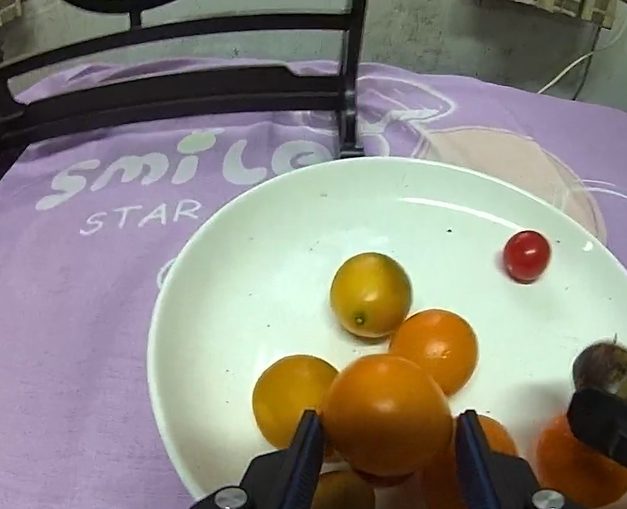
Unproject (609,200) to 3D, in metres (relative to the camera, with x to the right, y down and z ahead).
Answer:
(0.236, -0.052, 0.280)

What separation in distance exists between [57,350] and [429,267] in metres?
0.21

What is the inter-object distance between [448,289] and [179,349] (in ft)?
0.47

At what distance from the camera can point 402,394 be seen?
0.10 meters

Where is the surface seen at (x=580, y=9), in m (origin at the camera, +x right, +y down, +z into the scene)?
(0.500, -0.525, 0.620)

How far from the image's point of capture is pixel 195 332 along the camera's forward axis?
18.4 cm

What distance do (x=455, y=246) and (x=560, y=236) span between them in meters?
0.07

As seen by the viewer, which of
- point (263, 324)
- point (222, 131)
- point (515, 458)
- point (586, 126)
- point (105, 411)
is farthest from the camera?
point (586, 126)

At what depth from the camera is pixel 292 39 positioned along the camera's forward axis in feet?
2.81

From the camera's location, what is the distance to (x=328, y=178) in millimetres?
256

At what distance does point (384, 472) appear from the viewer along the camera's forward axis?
9.7 centimetres

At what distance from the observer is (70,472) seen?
146 mm

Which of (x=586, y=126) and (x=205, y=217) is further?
(x=586, y=126)

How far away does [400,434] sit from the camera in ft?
0.30

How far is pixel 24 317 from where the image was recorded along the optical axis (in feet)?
0.67

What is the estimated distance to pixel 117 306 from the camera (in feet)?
0.68

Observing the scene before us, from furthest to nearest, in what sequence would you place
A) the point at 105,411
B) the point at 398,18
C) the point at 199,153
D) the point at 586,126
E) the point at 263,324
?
the point at 398,18
the point at 586,126
the point at 199,153
the point at 263,324
the point at 105,411

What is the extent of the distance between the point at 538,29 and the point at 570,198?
2.569 ft

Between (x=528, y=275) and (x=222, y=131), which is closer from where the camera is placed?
(x=528, y=275)

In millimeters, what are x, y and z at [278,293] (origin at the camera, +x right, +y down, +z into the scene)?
(-18, 20, 217)

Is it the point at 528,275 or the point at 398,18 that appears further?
the point at 398,18

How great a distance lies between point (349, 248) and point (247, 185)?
87 millimetres

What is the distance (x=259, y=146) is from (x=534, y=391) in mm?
255
